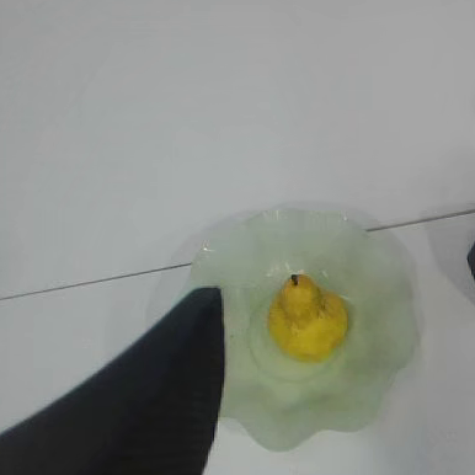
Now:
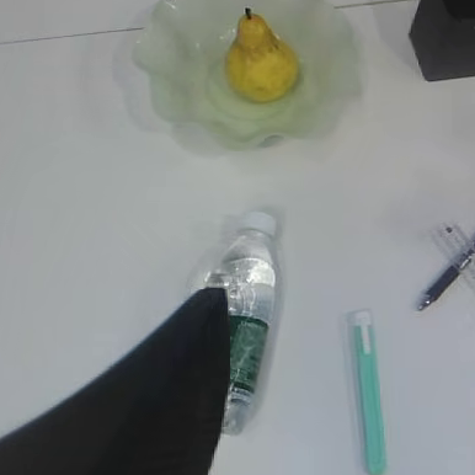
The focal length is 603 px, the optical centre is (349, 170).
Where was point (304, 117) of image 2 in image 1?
[355, 379]
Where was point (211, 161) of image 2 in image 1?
[251, 440]
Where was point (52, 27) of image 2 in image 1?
[86, 270]
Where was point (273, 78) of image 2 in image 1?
[321, 344]
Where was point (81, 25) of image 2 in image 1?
[117, 265]
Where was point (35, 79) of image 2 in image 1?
[64, 338]
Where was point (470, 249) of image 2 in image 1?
out of view
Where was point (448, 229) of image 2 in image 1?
out of view
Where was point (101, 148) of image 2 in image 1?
hidden
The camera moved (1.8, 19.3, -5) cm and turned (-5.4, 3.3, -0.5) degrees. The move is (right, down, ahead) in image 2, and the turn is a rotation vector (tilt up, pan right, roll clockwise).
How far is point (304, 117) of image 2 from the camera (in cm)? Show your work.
Same point in image 1: (355, 379)
Lens distortion: small
Corrected for the turn = (355, 379) rotated by (5.4, -3.3, 0.5) degrees = (319, 317)
Shift in y = 317 − 117 = 200 px
Pixels from centre = 317 − 170 = 147 px
Depth = (focal length × move down − pixels from centre × move ahead) / shift = (603 × 19.3 − 147 × (-5)) / 200 = (11637.9 − (-735)) / 200 = 12372.9 / 200 = 61.9 cm
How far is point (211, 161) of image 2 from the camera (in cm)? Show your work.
Same point in image 1: (251, 440)
Lens distortion: small
Corrected for the turn = (251, 440) rotated by (5.4, -3.3, 0.5) degrees = (217, 376)
Shift in y = 376 − 161 = 215 px
Pixels from centre = 376 − 170 = 206 px
Depth = (focal length × move down − pixels from centre × move ahead) / shift = (603 × 19.3 − 206 × (-5)) / 215 = (11637.9 − (-1030)) / 215 = 12667.9 / 215 = 58.9 cm
